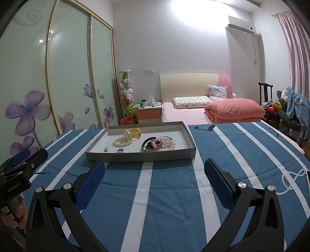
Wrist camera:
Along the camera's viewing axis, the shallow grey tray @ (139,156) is 30.7 cm out.
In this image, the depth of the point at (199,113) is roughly 159.5 cm.
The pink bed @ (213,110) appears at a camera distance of 128.6 cm.
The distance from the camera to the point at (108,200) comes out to 19.9 cm.
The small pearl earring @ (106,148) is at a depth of 37.6 cm.
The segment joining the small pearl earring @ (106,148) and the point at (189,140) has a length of 27.5 cm.
